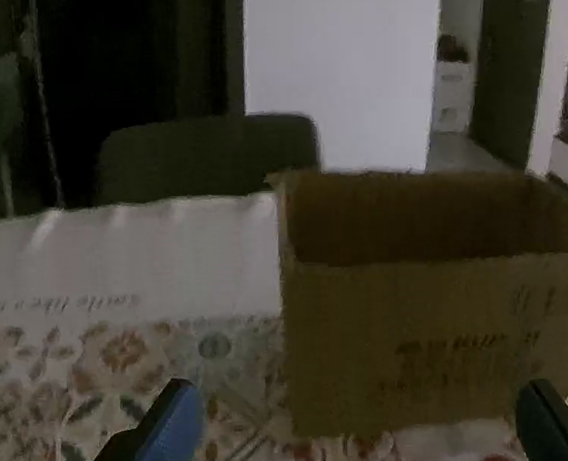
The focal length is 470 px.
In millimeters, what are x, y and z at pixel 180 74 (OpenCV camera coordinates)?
(-362, -526, 1488)

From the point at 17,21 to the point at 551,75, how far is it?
2.649 metres

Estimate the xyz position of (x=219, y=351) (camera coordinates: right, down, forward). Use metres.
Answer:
(-0.061, 0.109, 0.411)

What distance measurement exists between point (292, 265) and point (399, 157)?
4.447 ft

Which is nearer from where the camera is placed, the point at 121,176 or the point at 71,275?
the point at 71,275

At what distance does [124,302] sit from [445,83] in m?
3.397

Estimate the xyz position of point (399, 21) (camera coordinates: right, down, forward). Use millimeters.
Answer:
(333, -652, 1301)

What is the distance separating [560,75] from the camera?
2.184 m

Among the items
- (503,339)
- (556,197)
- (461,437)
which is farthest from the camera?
(556,197)

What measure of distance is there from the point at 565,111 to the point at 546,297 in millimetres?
2513

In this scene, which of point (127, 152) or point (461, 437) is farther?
point (127, 152)

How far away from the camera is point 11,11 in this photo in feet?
4.170

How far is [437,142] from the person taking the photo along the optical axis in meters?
3.337

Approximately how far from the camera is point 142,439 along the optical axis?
0.087m

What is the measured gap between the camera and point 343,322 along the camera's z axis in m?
0.262

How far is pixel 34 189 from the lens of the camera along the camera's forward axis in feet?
5.166

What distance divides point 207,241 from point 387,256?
0.885ft

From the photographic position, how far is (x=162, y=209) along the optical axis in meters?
0.684

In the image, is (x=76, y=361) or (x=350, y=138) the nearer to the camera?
(x=76, y=361)

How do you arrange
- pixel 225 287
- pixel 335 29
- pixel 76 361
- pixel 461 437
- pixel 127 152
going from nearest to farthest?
pixel 461 437, pixel 76 361, pixel 225 287, pixel 127 152, pixel 335 29

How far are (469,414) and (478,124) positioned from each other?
134.41 inches

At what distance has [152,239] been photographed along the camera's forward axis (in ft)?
1.984

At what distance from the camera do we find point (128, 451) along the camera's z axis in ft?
0.271
